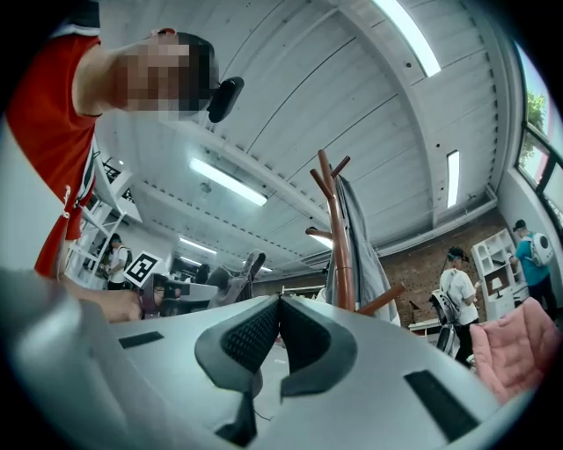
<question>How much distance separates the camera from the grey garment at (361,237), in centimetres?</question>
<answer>32.9 centimetres.</answer>
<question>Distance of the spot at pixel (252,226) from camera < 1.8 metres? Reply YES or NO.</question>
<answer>NO.</answer>
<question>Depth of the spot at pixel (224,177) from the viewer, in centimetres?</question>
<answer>164.4 centimetres.</answer>
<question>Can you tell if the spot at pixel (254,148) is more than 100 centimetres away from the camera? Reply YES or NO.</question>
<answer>YES.</answer>
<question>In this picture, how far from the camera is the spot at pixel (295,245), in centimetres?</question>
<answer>379.2 centimetres.</answer>
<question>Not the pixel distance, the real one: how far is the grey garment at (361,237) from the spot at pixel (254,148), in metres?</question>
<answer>1.795 metres.</answer>
